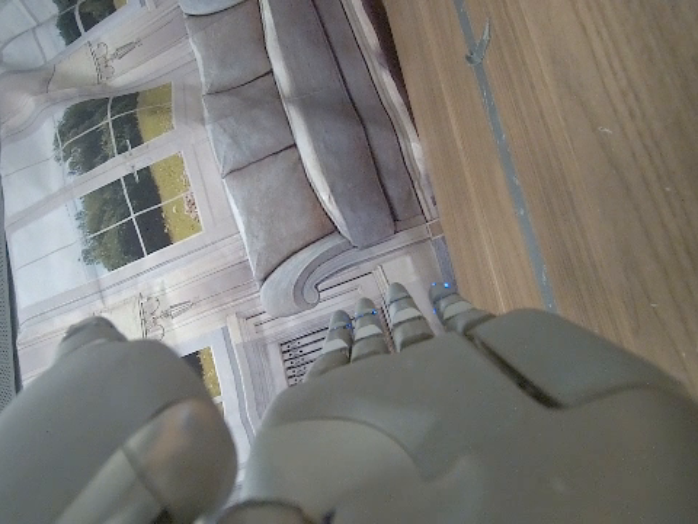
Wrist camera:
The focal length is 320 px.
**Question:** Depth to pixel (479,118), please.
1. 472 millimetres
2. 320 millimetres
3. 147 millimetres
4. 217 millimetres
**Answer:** 2.

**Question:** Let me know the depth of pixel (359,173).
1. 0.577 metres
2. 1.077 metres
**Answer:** 1.

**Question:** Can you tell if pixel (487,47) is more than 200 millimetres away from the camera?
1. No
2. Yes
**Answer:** 2.

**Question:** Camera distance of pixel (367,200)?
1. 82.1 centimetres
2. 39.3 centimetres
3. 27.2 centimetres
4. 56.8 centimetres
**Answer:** 4.

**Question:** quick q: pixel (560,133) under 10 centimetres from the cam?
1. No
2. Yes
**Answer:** 1.

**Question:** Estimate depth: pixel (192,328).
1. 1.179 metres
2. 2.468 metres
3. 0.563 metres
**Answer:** 3.

